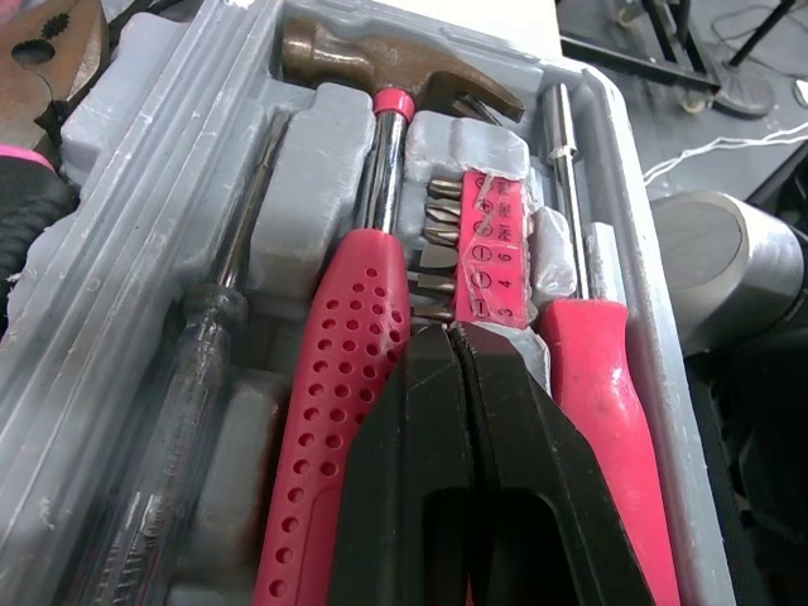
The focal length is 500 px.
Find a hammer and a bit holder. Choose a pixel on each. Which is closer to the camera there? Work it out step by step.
Hammer: pixel (378, 57), depth ≈ 14.6 cm
Bit holder: pixel (486, 248), depth ≈ 12.0 cm
Compare the depths: 12.0 < 14.6
Closer: bit holder
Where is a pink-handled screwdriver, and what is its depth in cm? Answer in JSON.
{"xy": [606, 379], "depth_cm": 10.4}
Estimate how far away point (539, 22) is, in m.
0.206
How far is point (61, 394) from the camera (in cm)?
8.1
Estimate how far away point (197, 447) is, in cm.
8.6
